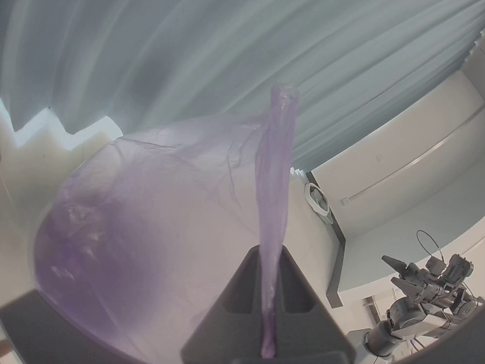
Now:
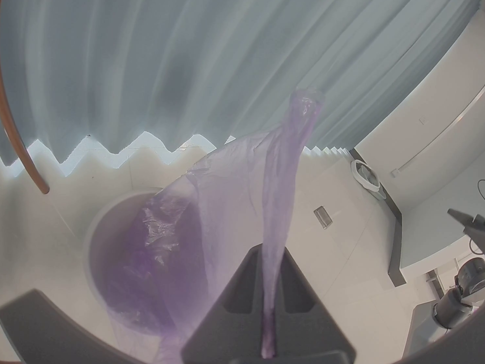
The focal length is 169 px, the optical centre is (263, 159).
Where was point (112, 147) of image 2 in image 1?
[70, 126]
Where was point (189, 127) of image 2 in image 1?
[153, 124]
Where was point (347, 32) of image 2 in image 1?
[329, 68]
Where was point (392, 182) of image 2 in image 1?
[341, 209]
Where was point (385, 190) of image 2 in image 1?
[333, 215]
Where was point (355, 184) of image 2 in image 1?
[306, 206]
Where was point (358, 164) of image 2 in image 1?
[312, 187]
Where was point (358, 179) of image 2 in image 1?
[310, 201]
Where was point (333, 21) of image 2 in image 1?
[319, 54]
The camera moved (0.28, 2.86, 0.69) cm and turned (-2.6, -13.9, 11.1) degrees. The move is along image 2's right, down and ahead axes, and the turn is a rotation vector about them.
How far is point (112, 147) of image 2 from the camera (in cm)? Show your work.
In image 1: (70, 126)
Lens distortion: too large to triangulate
Depth: about 39.6 cm
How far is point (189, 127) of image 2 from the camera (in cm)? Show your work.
In image 1: (153, 124)
Lens distortion: too large to triangulate
Depth: about 56.6 cm
